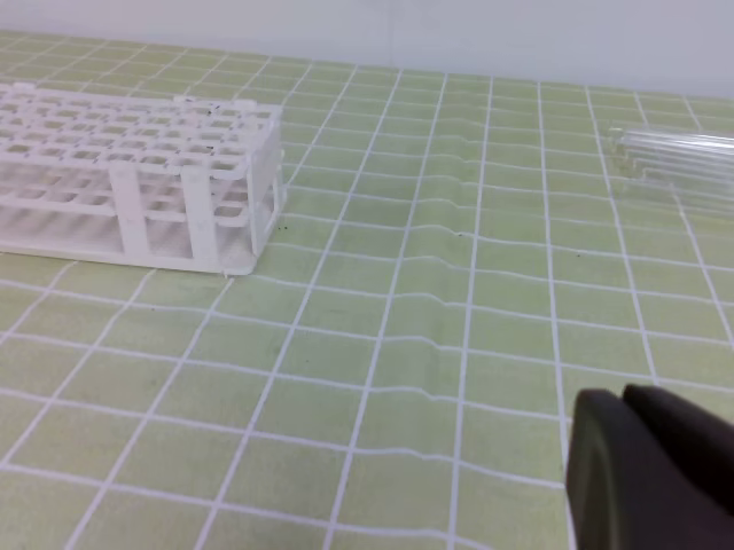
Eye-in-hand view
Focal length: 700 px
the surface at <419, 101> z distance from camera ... 65.5 cm.
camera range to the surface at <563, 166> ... 54.7 cm.
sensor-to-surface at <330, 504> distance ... 28.0 cm.
